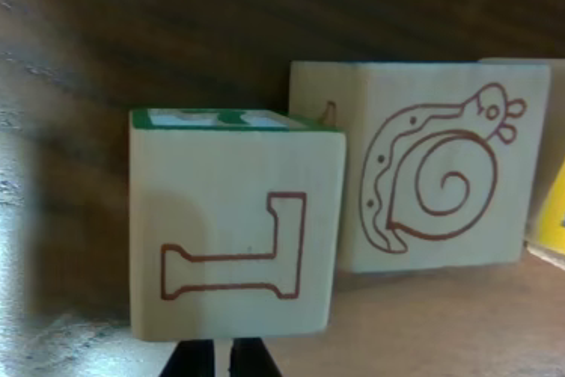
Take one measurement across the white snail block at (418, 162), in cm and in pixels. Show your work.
True size ≈ 2.9 cm
Endpoints: (417, 268), (419, 64)
Size in the image = sqrt((419 - 417)^2 + (268 - 64)^2) = 204 px
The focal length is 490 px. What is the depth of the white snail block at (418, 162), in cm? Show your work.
Distance from the camera = focal length * true size / size in the image = 490 * 2.9 / 204 = 7.0 cm
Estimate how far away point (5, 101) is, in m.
0.087
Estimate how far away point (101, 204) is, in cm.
9.4
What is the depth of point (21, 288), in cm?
9.6
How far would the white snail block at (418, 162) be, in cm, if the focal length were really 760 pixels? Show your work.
Distance from the camera = focal length * true size / size in the image = 760 * 2.9 / 204 = 10.8 cm
